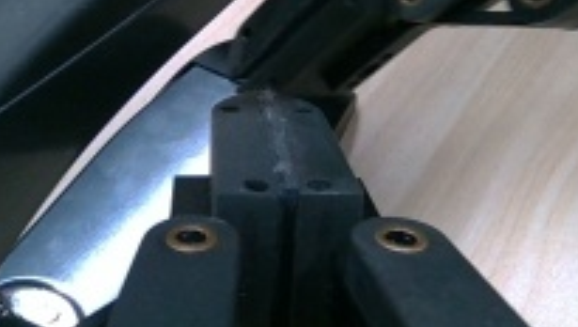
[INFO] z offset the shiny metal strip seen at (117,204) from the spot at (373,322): 8 cm
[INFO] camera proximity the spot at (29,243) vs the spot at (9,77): the spot at (9,77)
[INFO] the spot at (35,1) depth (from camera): 8 cm
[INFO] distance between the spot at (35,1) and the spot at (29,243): 8 cm
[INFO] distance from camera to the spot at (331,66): 14 cm
